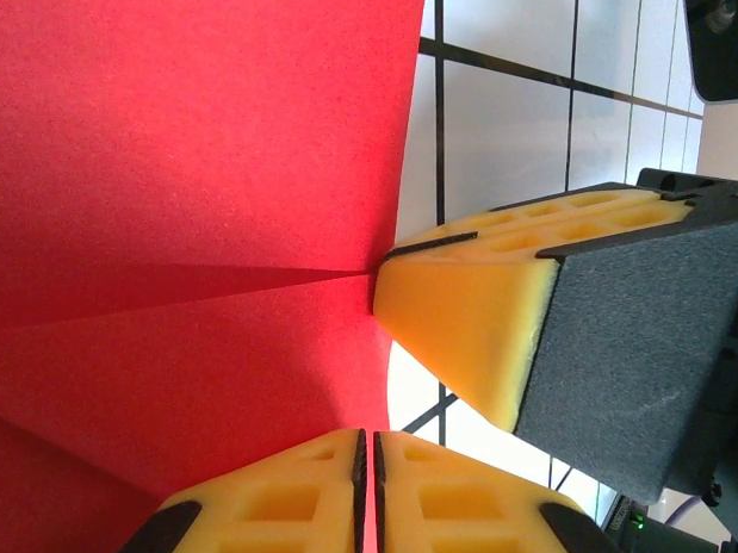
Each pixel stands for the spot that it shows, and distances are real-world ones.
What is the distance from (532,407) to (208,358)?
0.059 meters

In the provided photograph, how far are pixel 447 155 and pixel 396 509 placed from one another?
9.4 centimetres

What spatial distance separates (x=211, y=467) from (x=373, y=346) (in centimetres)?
4.8

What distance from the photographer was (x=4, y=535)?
60 millimetres

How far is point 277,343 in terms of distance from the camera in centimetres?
8.9

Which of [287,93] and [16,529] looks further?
[287,93]

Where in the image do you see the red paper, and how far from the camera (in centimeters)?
(199, 169), 7.5 centimeters

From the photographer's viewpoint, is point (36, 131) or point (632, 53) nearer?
point (36, 131)

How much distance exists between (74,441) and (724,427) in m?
0.115

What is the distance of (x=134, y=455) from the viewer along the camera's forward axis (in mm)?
68

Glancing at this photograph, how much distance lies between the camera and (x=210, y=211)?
0.077m

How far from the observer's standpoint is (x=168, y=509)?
0.063 meters

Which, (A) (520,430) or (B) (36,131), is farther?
(A) (520,430)

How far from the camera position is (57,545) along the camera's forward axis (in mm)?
65

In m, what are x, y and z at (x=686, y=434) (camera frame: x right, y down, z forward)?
(0.062, 0.031, 0.092)

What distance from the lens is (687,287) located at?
8.0cm

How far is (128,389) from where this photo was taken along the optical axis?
0.221 ft

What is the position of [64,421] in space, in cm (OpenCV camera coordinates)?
(-4.0, 1.9, 6.2)
